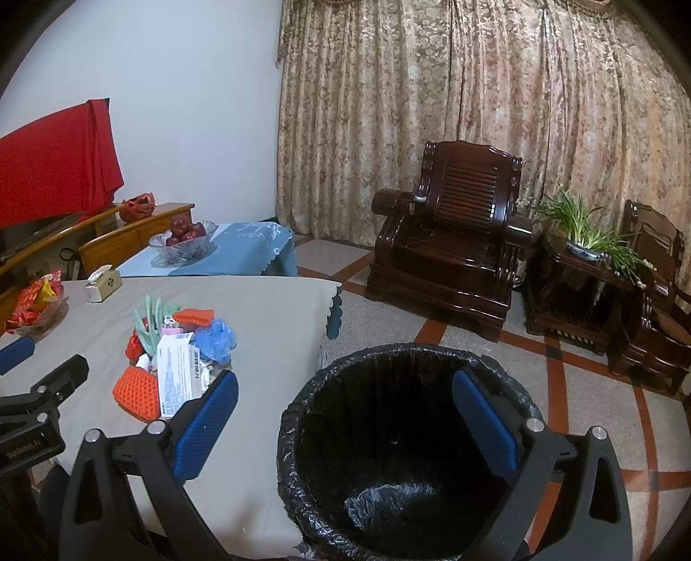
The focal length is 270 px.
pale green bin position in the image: Not in this picture
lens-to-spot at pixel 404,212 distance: 139 cm
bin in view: Yes
